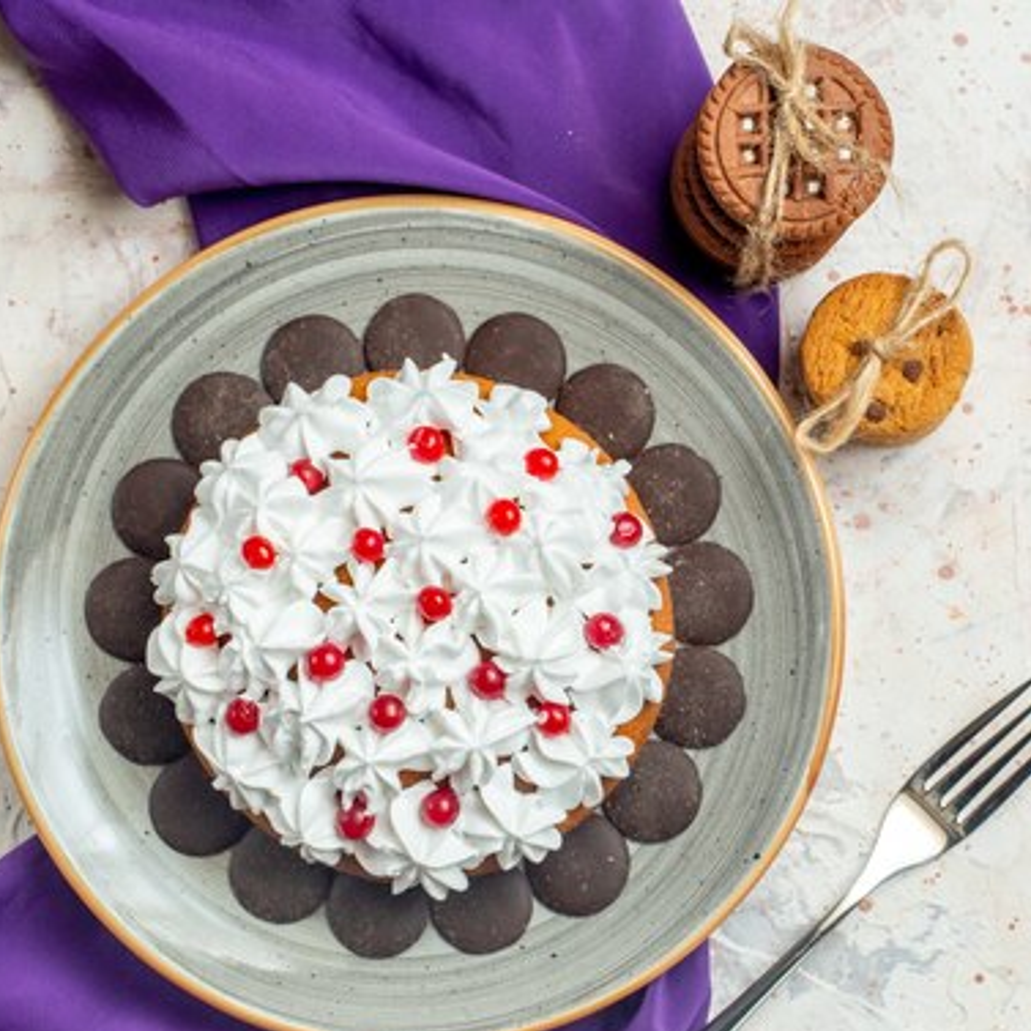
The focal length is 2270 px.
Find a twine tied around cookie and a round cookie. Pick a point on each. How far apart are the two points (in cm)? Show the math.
Twine tied around cookie: pixel (887, 348), depth ≈ 74.3 cm
Round cookie: pixel (753, 151), depth ≈ 73.8 cm
Offset in the image plane ≈ 7.7 cm
Depth offset = 74.3 - 73.8 = 0.5 cm
Distance = √(offset in the image plane² + depth offset²) = √(7.7² + 0.5²) = 7.7 cm
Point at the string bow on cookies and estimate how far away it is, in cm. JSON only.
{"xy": [887, 356], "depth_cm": 74.6}
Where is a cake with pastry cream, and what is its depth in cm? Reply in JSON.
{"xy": [414, 627], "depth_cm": 67.5}
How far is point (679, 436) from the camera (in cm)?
77.9
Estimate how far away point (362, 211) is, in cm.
75.3
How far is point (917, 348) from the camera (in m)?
0.761
